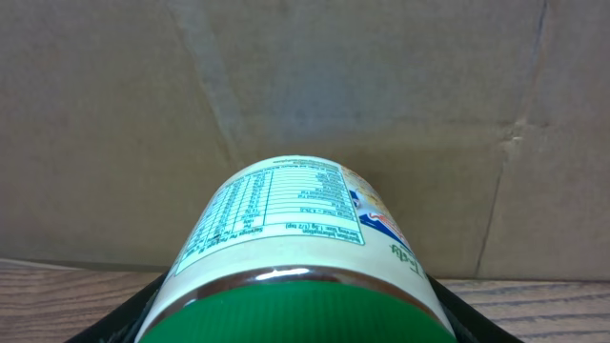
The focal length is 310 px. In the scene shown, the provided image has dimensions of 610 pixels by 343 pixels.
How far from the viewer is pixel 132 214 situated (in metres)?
0.224

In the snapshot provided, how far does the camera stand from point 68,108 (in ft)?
0.554

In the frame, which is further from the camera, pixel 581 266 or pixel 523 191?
pixel 581 266

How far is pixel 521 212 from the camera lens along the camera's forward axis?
0.558 ft

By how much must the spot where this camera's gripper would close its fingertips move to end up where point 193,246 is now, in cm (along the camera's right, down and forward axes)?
(-2.6, -1.7, -2.0)

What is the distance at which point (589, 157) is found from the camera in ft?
0.470

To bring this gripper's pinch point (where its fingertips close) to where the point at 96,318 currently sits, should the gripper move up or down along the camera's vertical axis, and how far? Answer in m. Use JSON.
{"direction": "down", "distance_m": 0.087}

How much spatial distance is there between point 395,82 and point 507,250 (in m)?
0.136

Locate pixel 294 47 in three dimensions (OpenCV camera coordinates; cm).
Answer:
(-0.3, -5.2, 12.9)

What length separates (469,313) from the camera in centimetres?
6.4

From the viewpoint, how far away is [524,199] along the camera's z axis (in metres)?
0.164

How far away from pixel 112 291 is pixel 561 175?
0.335 m

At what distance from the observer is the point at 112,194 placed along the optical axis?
0.699 ft

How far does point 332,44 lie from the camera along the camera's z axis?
126mm

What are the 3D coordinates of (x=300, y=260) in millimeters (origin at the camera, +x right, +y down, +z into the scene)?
(0, 17, 58)

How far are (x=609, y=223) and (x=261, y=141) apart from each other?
0.634 ft

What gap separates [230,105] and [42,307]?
276 millimetres

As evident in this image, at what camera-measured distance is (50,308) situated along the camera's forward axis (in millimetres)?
270

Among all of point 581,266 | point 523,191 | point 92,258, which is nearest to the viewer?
point 523,191

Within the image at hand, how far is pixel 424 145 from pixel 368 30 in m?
0.063

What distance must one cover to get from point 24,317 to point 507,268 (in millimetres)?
389

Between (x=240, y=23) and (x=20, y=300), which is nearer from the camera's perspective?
(x=240, y=23)

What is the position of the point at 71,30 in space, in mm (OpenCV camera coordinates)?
(-105, -64, 138)

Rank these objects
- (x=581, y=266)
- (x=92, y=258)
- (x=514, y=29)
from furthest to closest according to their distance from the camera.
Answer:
(x=92, y=258), (x=581, y=266), (x=514, y=29)

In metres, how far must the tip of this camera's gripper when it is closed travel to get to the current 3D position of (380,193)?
0.096

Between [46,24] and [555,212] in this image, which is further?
[555,212]

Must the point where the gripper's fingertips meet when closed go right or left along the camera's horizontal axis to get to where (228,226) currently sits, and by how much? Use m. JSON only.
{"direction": "left", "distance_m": 0.017}
